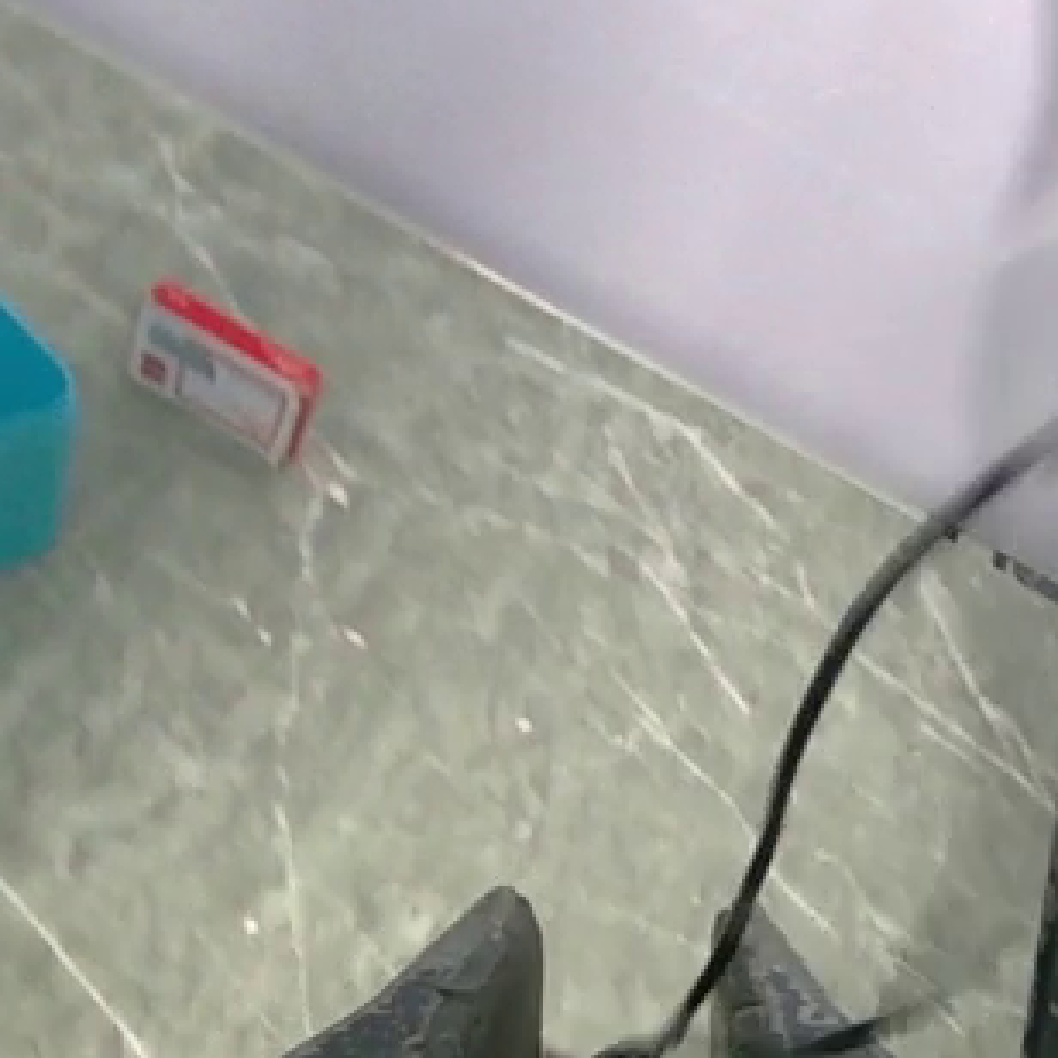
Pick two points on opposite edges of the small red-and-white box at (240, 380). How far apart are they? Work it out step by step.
True size ≈ 7.3 cm
Edges: (138, 319), (308, 422)
Size in pixels = √((308 − 138)² + (422 − 319)²) = 199 px
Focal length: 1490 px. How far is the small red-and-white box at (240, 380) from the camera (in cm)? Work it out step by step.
Depth = focal length × true size / size in pixels = 1490 × 7.3 / 199 = 54.7 cm
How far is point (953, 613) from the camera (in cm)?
69.3
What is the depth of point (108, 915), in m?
0.42
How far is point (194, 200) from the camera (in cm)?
65.5
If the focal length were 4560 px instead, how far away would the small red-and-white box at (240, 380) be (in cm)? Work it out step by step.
Depth = focal length × true size / size in pixels = 4560 × 7.3 / 199 = 167.3 cm
